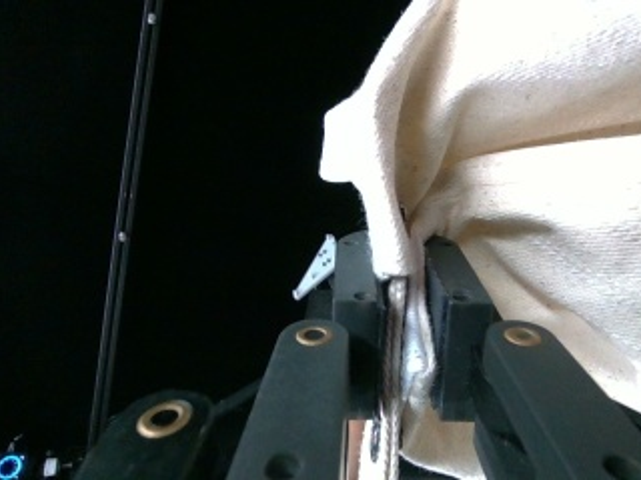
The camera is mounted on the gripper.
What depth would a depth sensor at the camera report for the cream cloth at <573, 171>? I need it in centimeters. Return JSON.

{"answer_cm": 13.3}

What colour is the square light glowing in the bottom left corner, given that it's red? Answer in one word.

Blue

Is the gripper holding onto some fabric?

Yes, it is.

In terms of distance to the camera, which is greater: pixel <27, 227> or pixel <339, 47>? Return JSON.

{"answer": "pixel <339, 47>"}

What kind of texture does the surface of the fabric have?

It has a fine woven texture with soft folds and creases.

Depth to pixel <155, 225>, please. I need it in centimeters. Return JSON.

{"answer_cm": 116.5}

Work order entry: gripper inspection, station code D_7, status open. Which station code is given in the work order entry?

D_7

